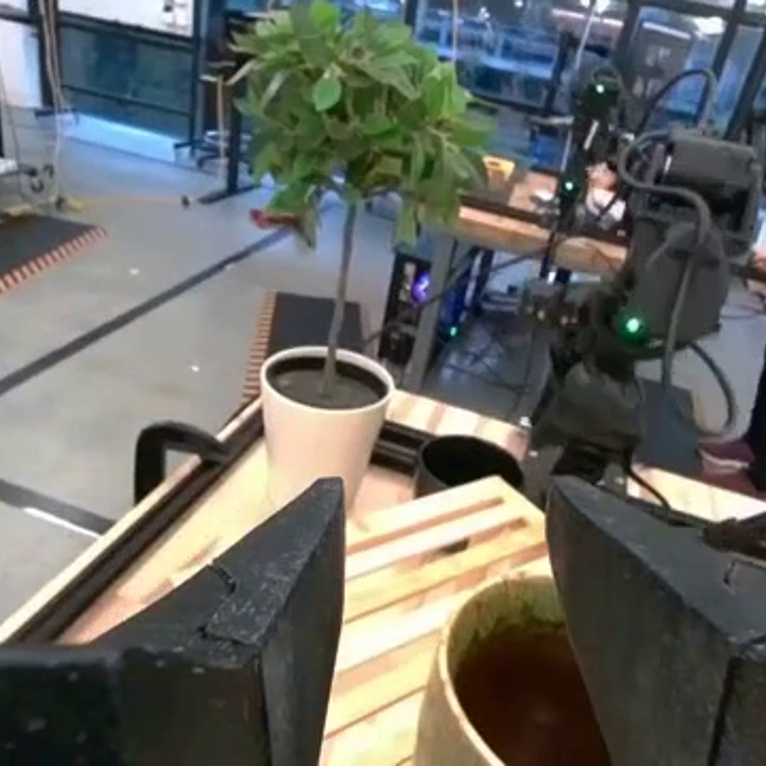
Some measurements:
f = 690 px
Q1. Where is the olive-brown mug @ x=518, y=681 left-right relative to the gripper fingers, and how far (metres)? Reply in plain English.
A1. Taken left-right from the claw, the olive-brown mug @ x=518, y=681 is located 0.044 metres to the right.

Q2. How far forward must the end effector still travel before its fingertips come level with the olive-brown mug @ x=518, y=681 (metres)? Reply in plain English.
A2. Moving straight along its axis, the tool tip reaches the level of the olive-brown mug @ x=518, y=681 after 0.127 metres.

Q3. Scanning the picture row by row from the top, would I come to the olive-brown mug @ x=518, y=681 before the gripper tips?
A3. No.

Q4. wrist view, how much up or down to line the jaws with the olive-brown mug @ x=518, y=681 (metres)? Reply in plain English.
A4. The up/down offset of the olive-brown mug @ x=518, y=681 from the tool axis, in the gripper frame, is 0.154 metres down.

